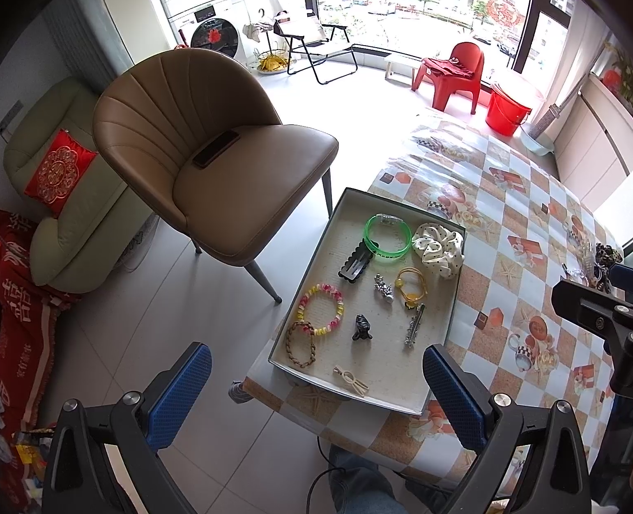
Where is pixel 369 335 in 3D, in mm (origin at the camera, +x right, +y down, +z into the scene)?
(72, 105, 325)

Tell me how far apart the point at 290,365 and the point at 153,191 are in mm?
524

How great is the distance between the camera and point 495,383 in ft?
0.918

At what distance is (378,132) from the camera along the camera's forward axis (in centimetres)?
134.4

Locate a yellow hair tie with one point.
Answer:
(412,285)

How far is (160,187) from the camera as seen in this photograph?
1.901 ft

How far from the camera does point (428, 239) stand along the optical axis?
36.2 centimetres

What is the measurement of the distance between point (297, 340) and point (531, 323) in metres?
0.399

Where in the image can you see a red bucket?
(508, 113)

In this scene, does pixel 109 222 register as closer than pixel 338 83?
Yes

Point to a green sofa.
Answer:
(97, 227)

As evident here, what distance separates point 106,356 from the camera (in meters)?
0.884

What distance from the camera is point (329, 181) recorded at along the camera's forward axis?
2.846ft

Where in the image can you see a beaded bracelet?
[322, 308]

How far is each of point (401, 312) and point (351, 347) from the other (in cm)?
8.7

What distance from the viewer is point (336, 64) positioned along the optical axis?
71.44 inches

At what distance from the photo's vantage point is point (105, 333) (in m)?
0.935

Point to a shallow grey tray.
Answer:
(399, 404)

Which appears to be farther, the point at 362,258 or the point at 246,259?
the point at 246,259

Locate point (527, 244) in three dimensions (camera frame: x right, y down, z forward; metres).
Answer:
(0.415, -0.032, 0.373)

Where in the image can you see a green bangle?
[387,238]

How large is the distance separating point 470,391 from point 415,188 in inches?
16.98

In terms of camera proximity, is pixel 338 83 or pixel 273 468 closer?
pixel 273 468
